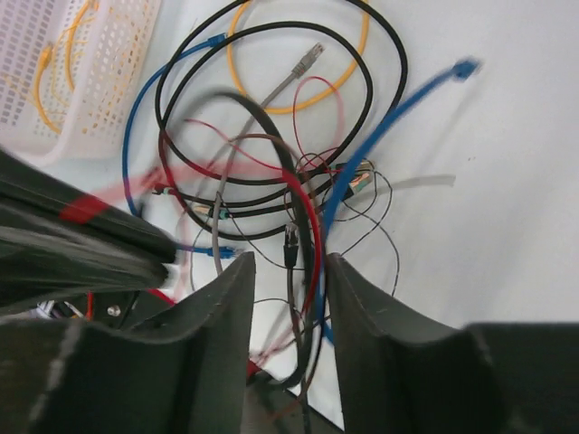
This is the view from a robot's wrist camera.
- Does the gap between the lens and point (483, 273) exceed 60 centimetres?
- no
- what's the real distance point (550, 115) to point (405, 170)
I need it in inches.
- 5.1 inches
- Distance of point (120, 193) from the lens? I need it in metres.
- 0.463 metres
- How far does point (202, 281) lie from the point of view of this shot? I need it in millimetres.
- 406 millimetres
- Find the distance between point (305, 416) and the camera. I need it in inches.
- 13.6 inches
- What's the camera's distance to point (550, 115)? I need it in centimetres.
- 30.8 centimetres
